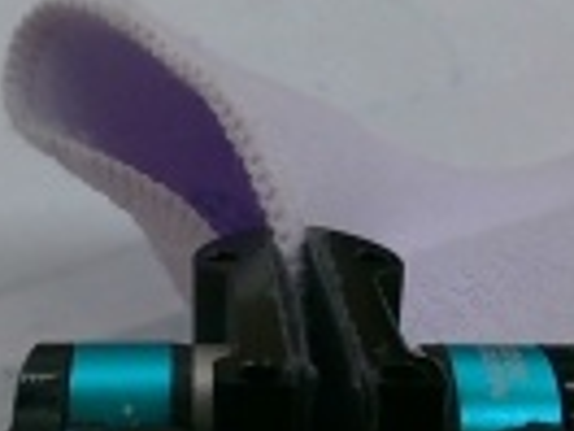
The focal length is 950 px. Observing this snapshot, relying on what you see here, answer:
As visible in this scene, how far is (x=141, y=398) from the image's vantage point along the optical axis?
80 mm

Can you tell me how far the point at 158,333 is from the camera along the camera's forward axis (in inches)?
7.71

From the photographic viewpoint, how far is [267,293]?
0.300 ft

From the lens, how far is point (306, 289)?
0.321 ft

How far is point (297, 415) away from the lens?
0.08m

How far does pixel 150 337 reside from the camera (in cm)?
19.4

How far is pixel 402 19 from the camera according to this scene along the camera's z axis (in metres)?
0.34

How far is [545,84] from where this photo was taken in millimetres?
349

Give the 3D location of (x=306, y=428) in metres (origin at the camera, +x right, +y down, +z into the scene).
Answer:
(0.001, 0.018, 0.080)

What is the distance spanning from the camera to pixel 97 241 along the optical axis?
0.21 meters
